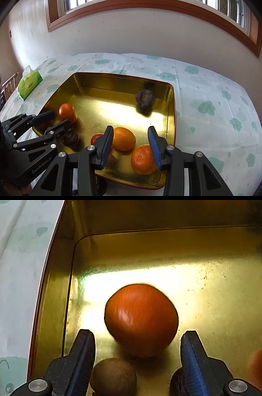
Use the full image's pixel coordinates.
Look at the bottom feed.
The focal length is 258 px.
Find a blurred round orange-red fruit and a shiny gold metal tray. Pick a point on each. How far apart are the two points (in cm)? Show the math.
Blurred round orange-red fruit: pixel (141, 319), depth ≈ 12.3 cm
Shiny gold metal tray: pixel (219, 254), depth ≈ 20.6 cm
Offset across the image ≈ 7.6 cm
Depth offset = 20.6 - 12.3 = 8.3 cm
Distance = √(offset across the image² + depth offset²) = √(7.6² + 8.3²) = 11.3 cm
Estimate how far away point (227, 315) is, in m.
0.17
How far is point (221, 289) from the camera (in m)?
0.18
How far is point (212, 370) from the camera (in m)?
0.09
